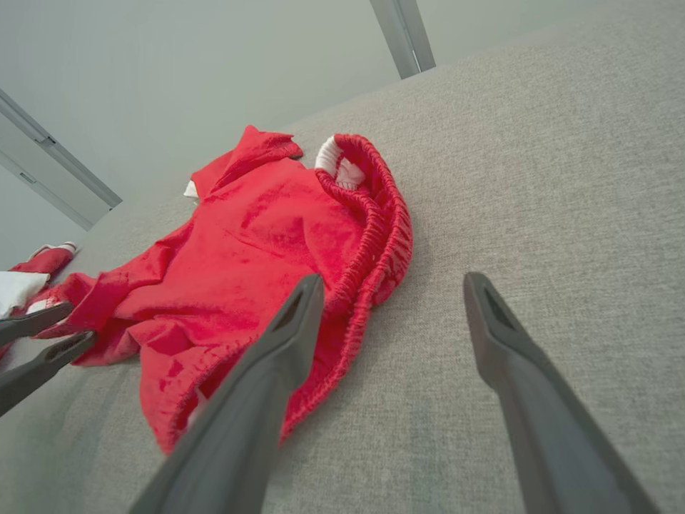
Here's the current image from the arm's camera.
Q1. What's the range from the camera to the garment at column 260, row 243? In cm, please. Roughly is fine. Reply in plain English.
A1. The garment at column 260, row 243 is at a depth of 24 cm.

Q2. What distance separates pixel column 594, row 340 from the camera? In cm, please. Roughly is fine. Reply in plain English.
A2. From where the picture was taken, pixel column 594, row 340 is about 12 cm away.

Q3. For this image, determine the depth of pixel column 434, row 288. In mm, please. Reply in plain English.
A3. Relative to the camera, pixel column 434, row 288 sits at a depth of 167 mm.

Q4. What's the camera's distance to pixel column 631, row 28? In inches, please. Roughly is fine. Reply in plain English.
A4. The camera sees pixel column 631, row 28 at a depth of 9 in.

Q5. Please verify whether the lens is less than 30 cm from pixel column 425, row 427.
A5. yes

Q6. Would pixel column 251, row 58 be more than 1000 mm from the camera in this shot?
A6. no

